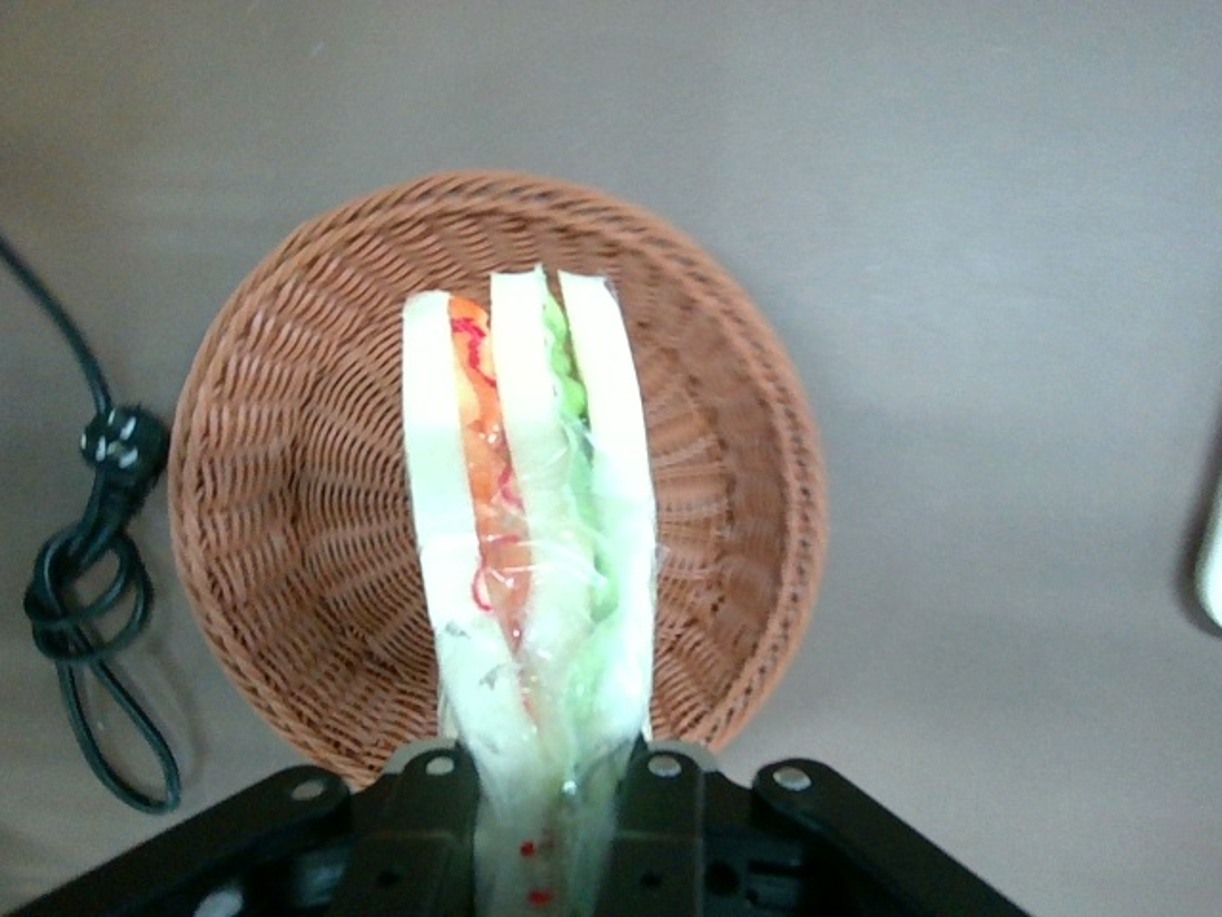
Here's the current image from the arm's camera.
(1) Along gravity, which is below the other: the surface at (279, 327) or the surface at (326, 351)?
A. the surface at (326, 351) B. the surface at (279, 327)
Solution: A
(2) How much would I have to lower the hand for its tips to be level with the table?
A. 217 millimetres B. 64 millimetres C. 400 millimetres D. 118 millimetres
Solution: A
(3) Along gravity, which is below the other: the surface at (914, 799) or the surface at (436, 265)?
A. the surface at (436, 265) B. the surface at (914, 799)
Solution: B
